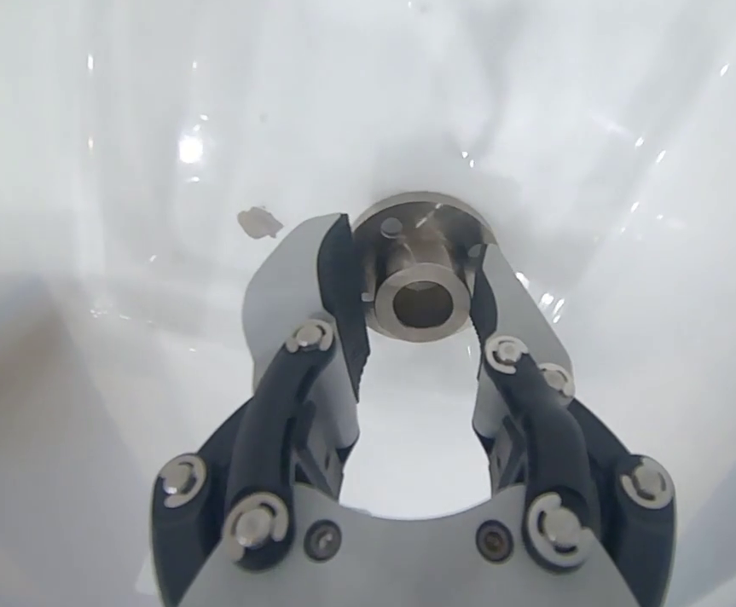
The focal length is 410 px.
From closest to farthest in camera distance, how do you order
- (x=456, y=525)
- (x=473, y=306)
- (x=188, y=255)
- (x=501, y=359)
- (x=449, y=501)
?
(x=456, y=525), (x=501, y=359), (x=473, y=306), (x=188, y=255), (x=449, y=501)

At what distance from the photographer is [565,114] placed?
0.360ft

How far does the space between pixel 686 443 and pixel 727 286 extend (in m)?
0.089

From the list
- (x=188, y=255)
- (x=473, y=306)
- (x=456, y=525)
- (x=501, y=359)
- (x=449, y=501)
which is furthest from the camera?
(x=449, y=501)

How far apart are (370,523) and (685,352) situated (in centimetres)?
15.7

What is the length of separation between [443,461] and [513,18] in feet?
0.606

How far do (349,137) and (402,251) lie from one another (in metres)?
0.037

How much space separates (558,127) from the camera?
0.367 ft

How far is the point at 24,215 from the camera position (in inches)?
4.96

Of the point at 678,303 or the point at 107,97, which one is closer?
the point at 107,97

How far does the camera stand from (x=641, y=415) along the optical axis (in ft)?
0.585

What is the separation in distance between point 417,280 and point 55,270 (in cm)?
12.1

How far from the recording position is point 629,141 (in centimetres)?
11.3

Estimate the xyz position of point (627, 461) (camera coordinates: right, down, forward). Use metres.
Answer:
(0.048, 0.029, 0.074)

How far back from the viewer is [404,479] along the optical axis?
0.213 metres

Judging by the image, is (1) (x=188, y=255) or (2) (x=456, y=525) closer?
(2) (x=456, y=525)

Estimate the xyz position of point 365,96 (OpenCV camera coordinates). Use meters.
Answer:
(-0.001, -0.058, 0.109)

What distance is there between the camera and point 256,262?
141 mm

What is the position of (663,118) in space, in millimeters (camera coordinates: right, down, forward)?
(88, -54, 108)

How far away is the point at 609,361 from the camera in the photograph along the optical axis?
163 millimetres

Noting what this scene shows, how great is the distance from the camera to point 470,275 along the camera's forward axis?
12.5 centimetres

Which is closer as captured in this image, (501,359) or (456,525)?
(456,525)

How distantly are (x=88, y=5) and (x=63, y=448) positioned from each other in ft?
0.516
